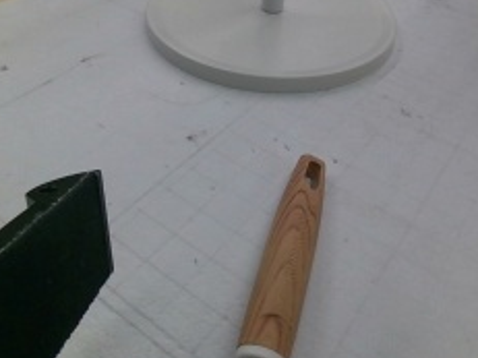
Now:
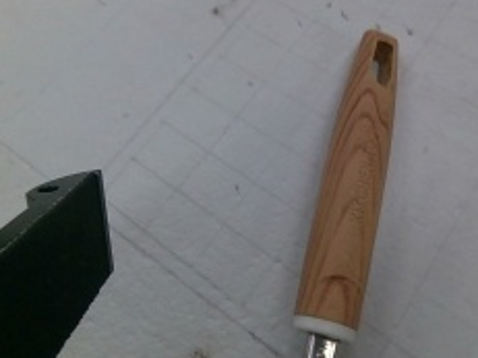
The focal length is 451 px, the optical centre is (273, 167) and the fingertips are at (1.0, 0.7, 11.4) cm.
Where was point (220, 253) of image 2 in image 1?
[177, 311]
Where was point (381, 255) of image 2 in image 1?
[310, 315]
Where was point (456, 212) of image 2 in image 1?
[369, 285]
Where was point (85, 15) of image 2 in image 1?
[87, 133]
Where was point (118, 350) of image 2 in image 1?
out of view
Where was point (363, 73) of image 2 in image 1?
[298, 180]
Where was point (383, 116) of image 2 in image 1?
[312, 209]
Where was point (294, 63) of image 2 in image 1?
[247, 175]
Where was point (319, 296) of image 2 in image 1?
[258, 329]
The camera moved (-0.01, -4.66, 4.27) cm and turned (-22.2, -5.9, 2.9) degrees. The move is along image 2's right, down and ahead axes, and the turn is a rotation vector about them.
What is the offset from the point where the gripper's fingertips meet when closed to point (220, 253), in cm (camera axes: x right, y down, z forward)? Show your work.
Match in image 1: (177, 311)
Lens distortion: small
Corrected for the turn = (177, 311) rotated by (22.2, 5.9, -2.9) degrees = (231, 134)
Disparity in y = 134 - 253 = -119 px
Pixels from centre = 134 - 167 = -33 px
Depth = (focal length * move down - pixels from centre * move ahead) / disparity = (451 * (-4.66) - (-33) * 4.27) / (-119) = (-2101.66 - (-140.91)) / (-119) = -1960.75 / (-119) = 16.5 cm
Right of the camera = (x - centre x) * depth / focal length = (220 - 273) * 16.5 / 451 = -1.9 cm
Down from the camera = (y - centre y) * depth / focal length = (253 - 167) * 16.5 / 451 = 3.1 cm
From the fingertips = (right, down, depth) - fingertips = (-1.9, 3.1, 16.5) - (1.0, 0.7, 11.4) = (-2.9, 2.4, 5.1) cm
Would the fingertips close on that exact spot? no
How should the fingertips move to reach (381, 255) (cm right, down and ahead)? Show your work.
Match in image 1: (310, 315)
Lens distortion: small
Corrected for the turn = (310, 315) rotated by (22.2, 5.9, -2.9) degrees = (358, 133)
Disparity in y = 133 - 255 = -122 px
Pixels from centre = 133 - 167 = -34 px
Depth = (focal length * move down - pixels from centre * move ahead) / disparity = (451 * (-4.66) - (-34) * 4.27) / (-122) = (-2101.66 - (-145.18)) / (-122) = -1956.48 / (-122) = 16.0 cm
Right of the camera = (x - centre x) * depth / focal length = (381 - 273) * 16.0 / 451 = 3.8 cm
Down from the camera = (y - centre y) * depth / focal length = (255 - 167) * 16.0 / 451 = 3.1 cm
From the fingertips = (right, down, depth) - fingertips = (3.8, 3.1, 16.0) - (1.0, 0.7, 11.4) = (2.8, 2.4, 4.6) cm
Would the fingertips close on that exact spot? no
